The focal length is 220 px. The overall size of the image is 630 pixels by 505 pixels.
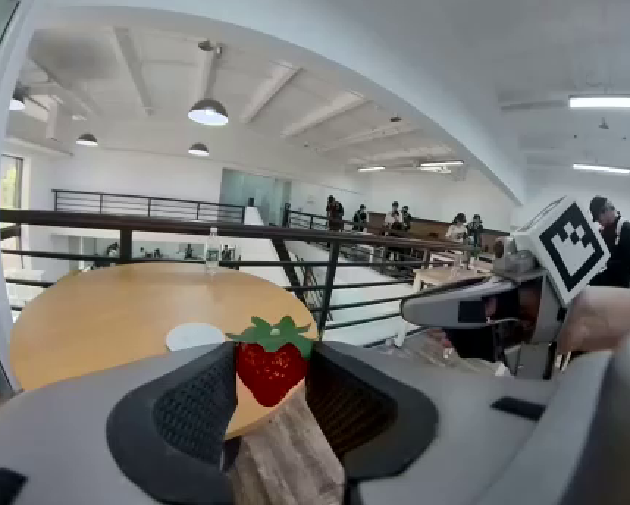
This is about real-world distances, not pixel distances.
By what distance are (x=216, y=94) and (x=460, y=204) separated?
694.0 cm

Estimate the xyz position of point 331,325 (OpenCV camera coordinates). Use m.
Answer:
(0.141, 0.591, 1.797)

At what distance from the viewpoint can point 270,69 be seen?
11.026 feet

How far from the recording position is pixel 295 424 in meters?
1.073

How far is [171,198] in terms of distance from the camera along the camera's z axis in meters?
5.309

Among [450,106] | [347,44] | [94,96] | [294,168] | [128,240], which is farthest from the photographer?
[294,168]

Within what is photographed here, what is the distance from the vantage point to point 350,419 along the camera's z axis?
3.31 inches

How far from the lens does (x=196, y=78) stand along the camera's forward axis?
130.15 inches

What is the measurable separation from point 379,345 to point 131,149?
6.972 meters

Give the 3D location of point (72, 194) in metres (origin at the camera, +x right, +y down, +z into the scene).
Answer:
(-6.335, -1.449, 3.574)

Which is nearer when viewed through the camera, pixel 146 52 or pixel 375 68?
pixel 375 68

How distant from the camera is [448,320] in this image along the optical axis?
193mm

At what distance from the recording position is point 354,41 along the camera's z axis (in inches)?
49.72

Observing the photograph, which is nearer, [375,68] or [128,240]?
[128,240]

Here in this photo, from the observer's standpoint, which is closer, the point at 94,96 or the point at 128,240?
the point at 128,240

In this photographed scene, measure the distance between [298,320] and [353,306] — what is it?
1207 millimetres

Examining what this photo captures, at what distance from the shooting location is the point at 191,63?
2828 millimetres

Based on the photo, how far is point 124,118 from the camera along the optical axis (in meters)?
3.821

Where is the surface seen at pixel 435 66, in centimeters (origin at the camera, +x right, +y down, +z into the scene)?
(135.8, -186.2, 179.2)

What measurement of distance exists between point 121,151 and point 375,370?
7.090 m

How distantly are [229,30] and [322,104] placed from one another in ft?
14.322

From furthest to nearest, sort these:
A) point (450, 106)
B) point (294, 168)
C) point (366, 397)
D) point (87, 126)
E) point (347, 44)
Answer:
1. point (294, 168)
2. point (87, 126)
3. point (450, 106)
4. point (347, 44)
5. point (366, 397)

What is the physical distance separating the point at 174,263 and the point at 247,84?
466.6 cm
